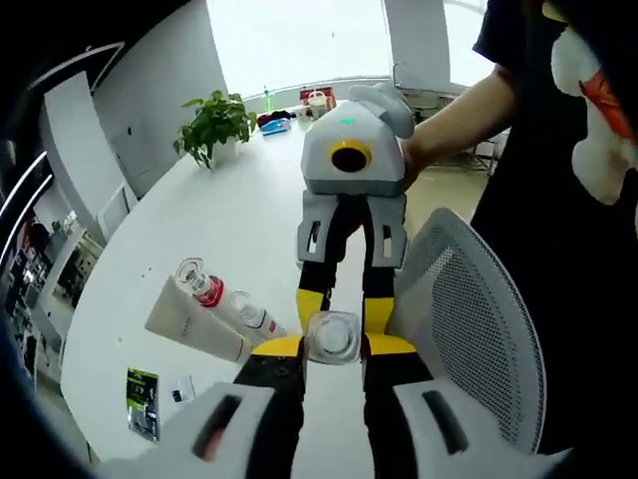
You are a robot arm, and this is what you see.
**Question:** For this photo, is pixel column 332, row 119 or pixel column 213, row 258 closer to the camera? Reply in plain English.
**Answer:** Pixel column 332, row 119 is nearer.

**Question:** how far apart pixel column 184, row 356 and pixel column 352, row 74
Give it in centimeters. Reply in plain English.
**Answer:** Close to 246 centimetres.

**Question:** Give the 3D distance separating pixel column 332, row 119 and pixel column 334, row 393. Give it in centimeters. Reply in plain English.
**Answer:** Around 31 centimetres, point to point.

